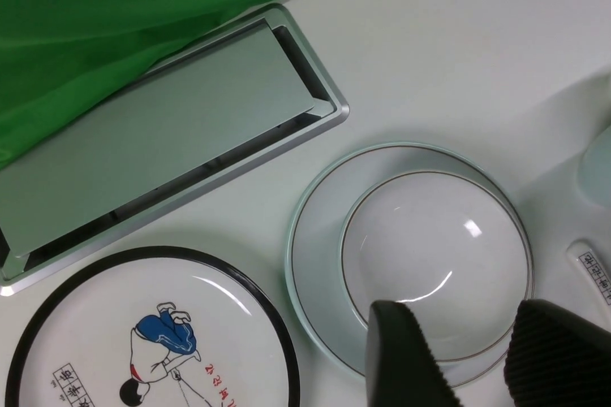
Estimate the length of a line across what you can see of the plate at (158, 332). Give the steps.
Physical size ≈ 16.7 cm
Opposite edges: (26, 326), (284, 326)
Size in the image = 284 − 26 = 258 px
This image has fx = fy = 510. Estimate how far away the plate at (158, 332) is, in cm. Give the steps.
Depth = focal length × physical size / size in the image = 510 × 16.7 / 258 = 33.0 cm
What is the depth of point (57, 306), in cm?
33.6
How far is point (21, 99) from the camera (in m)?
0.36
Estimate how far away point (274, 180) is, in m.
0.39
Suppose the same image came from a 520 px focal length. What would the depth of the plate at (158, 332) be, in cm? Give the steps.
Depth = focal length × physical size / size in the image = 520 × 16.7 / 258 = 33.7 cm
